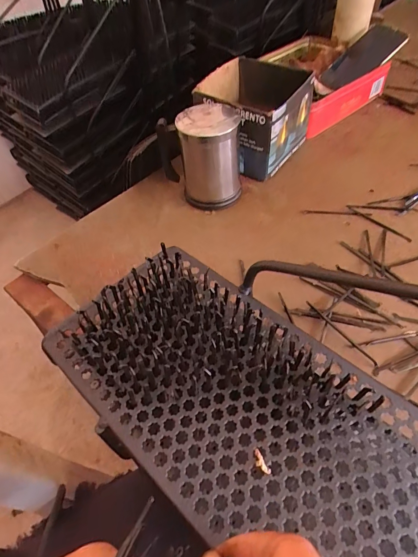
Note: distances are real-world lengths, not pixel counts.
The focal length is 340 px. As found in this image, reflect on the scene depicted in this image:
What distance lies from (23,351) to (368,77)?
4.856 ft

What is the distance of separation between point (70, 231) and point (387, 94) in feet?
4.260

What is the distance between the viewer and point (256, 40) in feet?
3.432

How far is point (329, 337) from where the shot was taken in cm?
34.1

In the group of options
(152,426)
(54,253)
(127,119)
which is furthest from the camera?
(54,253)

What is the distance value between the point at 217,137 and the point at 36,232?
4.427 feet

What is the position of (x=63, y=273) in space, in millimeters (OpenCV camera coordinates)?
(-684, -24, 1622)

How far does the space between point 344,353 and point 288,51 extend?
2.044ft

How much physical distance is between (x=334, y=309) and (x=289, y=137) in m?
0.283

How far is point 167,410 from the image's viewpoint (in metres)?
0.235

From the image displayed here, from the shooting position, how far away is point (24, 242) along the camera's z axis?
1.511 meters

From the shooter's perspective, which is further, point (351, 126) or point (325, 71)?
point (325, 71)

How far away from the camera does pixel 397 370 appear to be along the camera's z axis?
0.323 m

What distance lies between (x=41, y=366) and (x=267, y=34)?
4.812ft

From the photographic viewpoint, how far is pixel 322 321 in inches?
13.88

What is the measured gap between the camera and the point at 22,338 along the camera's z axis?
142.4 cm

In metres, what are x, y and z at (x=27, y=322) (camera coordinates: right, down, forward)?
(-0.757, 0.183, 1.438)

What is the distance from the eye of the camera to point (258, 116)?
44.2cm

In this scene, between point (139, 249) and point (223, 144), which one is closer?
point (223, 144)

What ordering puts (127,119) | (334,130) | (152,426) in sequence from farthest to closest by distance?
(127,119) → (334,130) → (152,426)

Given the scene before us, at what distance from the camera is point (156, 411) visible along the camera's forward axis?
0.766 feet

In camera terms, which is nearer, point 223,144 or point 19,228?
point 223,144

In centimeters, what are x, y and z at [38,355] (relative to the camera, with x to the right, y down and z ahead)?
(-71.0, 32.3, 143.9)
